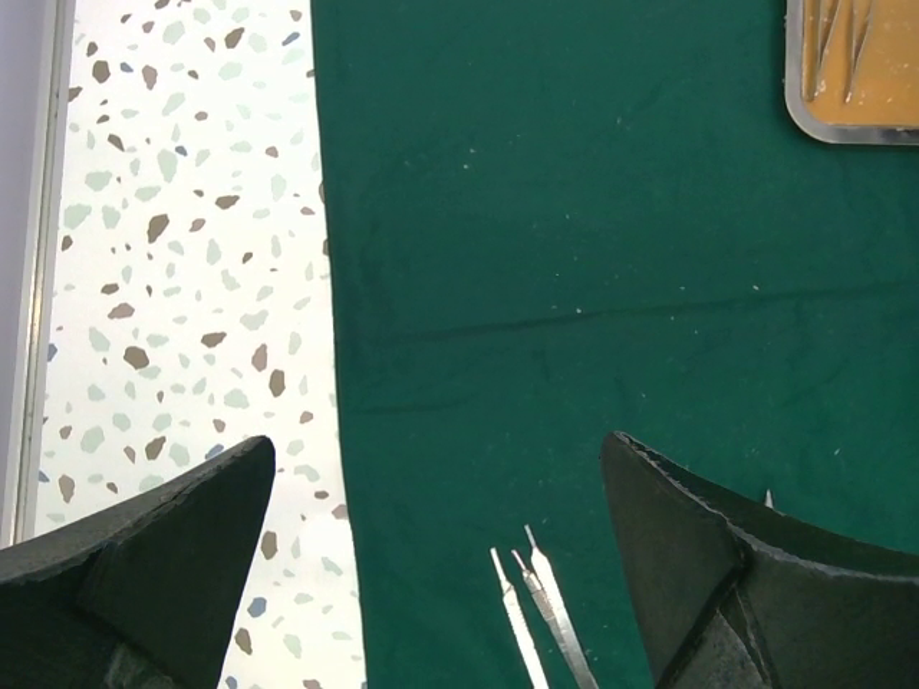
**Question:** Compute the distance between the fingertips and the silver tweezers-like instrument @ 540,582. I need it in m.
**Answer:** About 0.290 meters straight-line.

